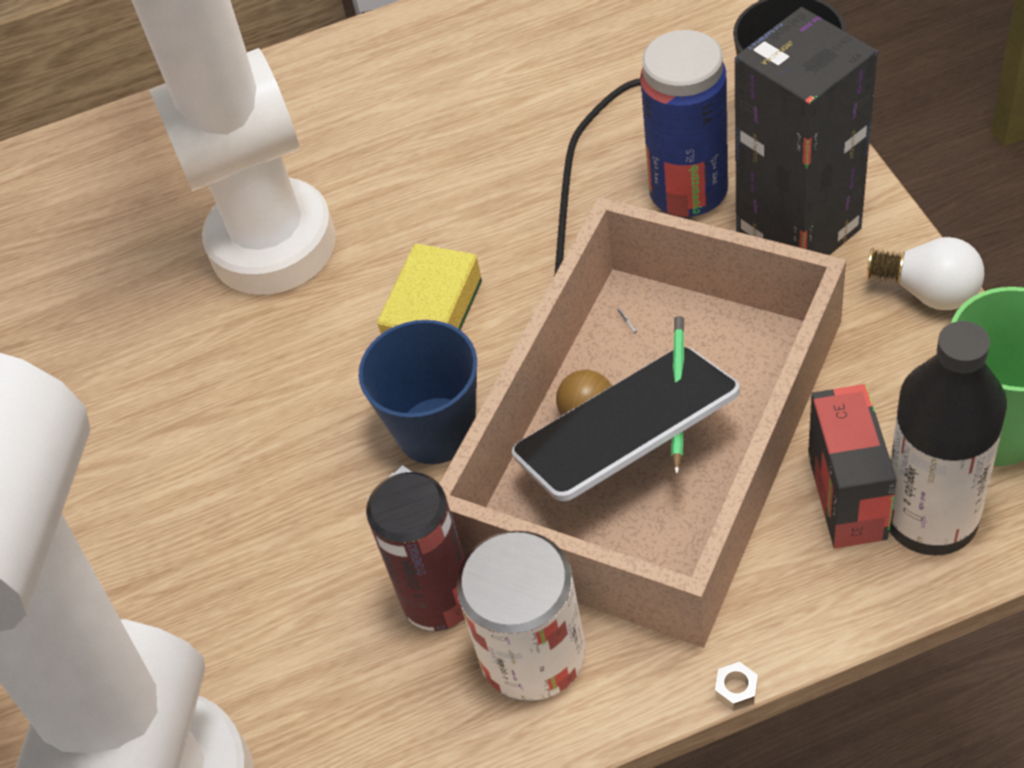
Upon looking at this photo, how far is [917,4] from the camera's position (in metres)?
2.533

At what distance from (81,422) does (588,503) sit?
47.5cm

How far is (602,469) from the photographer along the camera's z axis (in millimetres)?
1054

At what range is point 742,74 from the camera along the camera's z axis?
1.108m

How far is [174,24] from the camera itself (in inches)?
40.44

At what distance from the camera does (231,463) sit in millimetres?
1184

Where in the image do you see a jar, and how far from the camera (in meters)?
[685, 122], 1.178 meters

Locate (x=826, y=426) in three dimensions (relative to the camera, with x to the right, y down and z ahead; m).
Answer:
(0.215, 0.029, 1.039)

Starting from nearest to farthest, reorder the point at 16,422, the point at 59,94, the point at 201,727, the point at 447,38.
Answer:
1. the point at 16,422
2. the point at 201,727
3. the point at 447,38
4. the point at 59,94

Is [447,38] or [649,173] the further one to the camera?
[447,38]

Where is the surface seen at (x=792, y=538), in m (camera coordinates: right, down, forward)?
(0.200, 0.110, 1.084)

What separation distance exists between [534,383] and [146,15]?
0.382 m

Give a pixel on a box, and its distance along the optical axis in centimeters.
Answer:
(851, 466), 101.8 centimeters

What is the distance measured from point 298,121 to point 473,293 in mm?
281

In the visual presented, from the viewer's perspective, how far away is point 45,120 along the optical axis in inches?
100.83

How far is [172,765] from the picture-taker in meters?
0.917

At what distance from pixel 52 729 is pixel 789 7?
81.1cm

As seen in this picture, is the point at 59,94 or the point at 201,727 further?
the point at 59,94

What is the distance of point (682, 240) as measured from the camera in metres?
1.178
